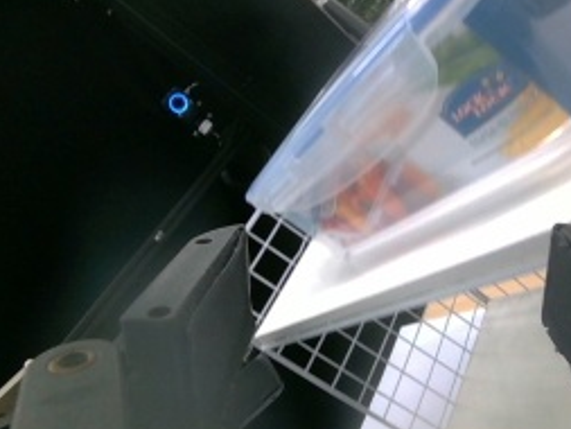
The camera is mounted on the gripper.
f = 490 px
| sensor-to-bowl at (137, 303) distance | Not in view. |
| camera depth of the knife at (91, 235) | No knife visible. |
